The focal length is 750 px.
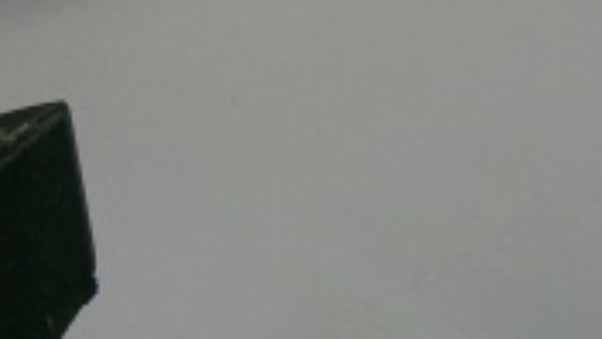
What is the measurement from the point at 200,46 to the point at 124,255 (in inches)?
4.27

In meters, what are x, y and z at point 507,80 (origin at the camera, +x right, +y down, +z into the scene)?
(0.069, -0.030, 0.240)

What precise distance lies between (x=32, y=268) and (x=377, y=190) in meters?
0.136

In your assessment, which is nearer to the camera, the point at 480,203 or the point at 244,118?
the point at 480,203

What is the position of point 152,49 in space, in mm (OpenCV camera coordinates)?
(-56, -46, 293)

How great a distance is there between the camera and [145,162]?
9.36 inches

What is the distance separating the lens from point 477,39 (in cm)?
26.3

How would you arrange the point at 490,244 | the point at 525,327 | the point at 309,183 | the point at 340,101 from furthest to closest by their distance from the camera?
the point at 340,101, the point at 309,183, the point at 490,244, the point at 525,327

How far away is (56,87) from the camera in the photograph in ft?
0.926

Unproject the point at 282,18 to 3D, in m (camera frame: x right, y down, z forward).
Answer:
(-0.007, -0.060, 0.298)

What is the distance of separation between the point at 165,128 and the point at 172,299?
76 mm

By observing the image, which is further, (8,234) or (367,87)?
(367,87)

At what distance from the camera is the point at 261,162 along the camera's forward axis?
0.228m

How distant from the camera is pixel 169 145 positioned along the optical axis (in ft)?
0.795

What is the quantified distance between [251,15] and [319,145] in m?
0.095

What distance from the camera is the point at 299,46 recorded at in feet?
0.913

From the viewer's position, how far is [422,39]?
26.9 centimetres

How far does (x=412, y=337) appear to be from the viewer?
16.8 cm

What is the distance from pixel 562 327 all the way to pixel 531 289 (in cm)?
1.3

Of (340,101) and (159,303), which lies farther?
(340,101)

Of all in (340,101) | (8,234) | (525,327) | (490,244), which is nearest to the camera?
(8,234)

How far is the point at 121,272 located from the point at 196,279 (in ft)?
0.069

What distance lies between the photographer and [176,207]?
8.61 inches
